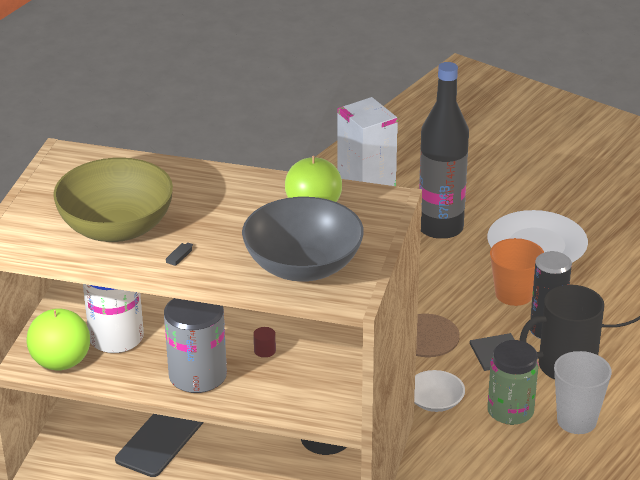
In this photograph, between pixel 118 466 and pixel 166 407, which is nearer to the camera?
pixel 166 407

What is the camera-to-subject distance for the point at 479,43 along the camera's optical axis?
509.1cm

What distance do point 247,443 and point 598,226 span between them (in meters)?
0.773

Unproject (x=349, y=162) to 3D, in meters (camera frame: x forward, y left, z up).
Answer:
(2.666, -0.048, 0.127)

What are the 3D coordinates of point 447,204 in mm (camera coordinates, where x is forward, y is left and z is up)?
(2625, -206, 57)

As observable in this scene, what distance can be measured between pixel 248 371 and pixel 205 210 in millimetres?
216

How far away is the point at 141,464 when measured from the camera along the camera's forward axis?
2.209 m

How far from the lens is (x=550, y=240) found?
265.2 cm

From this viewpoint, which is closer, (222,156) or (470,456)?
(470,456)

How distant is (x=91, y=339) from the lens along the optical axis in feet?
6.937

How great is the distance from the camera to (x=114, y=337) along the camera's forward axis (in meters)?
2.092

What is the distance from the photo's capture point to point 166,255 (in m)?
1.967

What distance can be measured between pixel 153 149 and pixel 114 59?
0.540 meters

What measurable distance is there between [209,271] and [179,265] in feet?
0.127

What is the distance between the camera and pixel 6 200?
6.768 feet

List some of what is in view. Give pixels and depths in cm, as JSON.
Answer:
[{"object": "cylinder", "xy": [264, 342], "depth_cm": 209.2}]

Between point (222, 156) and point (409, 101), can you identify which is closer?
point (409, 101)

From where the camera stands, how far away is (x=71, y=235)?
2001 millimetres
